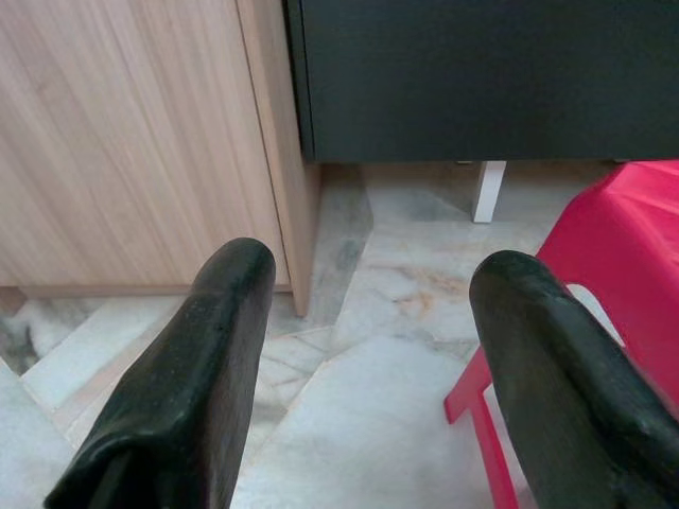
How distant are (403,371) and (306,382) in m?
0.155

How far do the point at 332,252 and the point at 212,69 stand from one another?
1.569 ft

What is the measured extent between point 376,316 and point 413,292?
9.1 cm

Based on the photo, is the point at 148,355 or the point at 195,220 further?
the point at 195,220

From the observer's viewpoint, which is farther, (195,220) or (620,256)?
(195,220)

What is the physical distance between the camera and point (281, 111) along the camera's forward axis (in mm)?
556

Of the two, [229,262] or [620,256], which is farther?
[620,256]

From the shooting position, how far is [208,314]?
2.75 inches

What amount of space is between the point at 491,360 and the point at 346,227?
84.4cm

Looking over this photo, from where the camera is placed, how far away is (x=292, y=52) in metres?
0.612

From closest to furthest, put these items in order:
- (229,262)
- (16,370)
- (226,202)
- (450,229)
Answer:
(229,262) < (226,202) < (16,370) < (450,229)

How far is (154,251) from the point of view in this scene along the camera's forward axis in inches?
26.21

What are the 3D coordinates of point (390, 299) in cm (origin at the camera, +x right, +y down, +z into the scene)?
(9.1, 7.5, 79.1)

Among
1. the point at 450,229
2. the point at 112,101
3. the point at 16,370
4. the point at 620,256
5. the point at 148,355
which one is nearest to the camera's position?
the point at 148,355

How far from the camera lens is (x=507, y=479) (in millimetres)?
446

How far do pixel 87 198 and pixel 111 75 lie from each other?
7.89 inches

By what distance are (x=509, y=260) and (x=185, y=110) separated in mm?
492

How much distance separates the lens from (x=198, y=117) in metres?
0.501

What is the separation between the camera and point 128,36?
439 mm

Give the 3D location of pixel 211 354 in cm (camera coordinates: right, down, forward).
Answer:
(-1.9, 1.4, 6.2)

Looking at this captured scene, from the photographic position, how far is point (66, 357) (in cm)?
72.3

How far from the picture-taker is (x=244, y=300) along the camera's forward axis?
7.8 cm

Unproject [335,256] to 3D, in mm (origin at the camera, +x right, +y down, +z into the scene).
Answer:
(-11, -5, 876)
